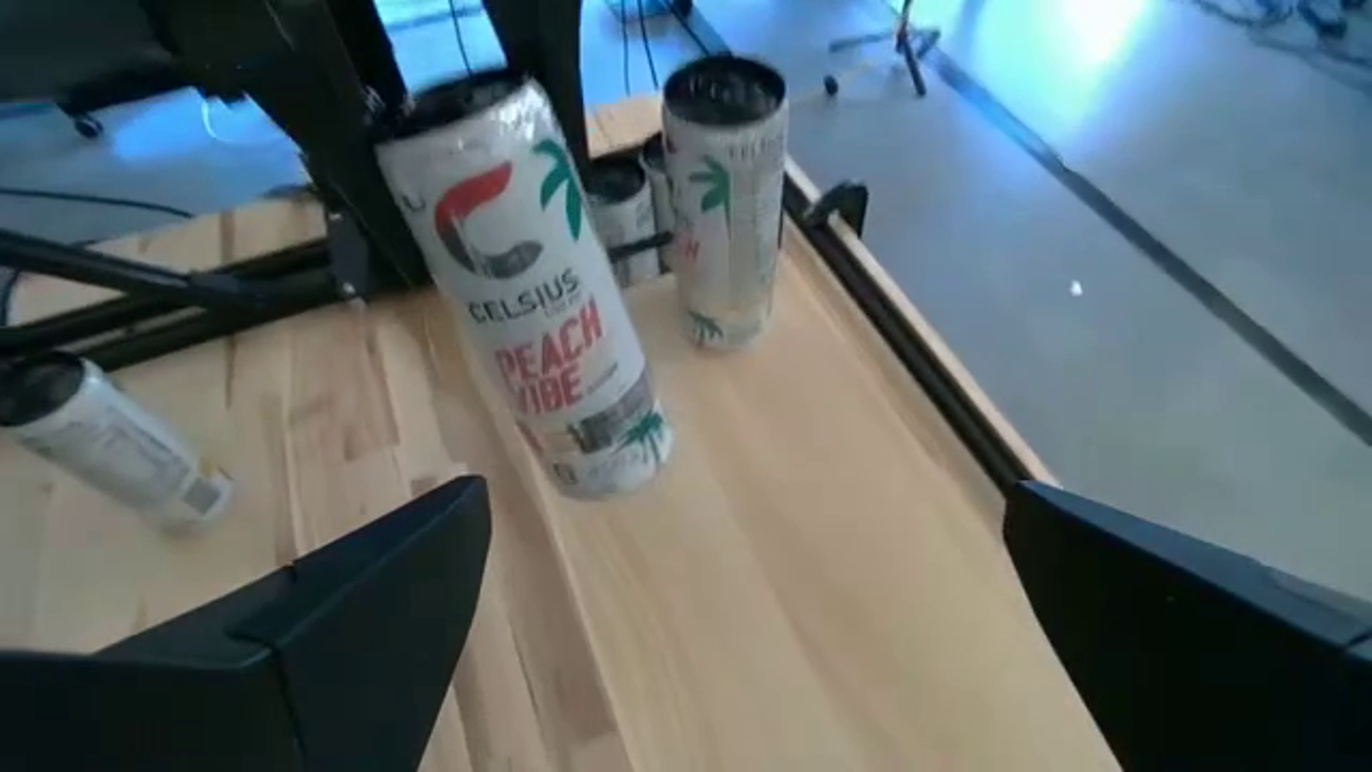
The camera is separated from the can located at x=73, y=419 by 40.6cm.
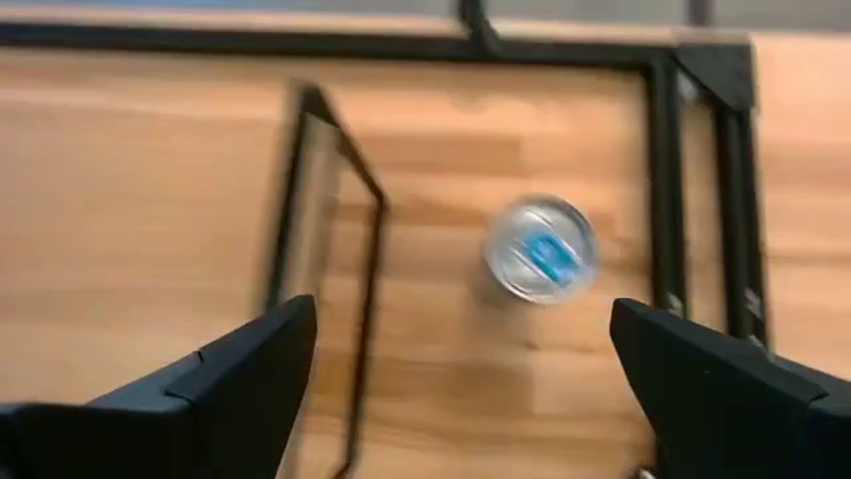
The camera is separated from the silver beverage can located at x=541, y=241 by 20.1cm.
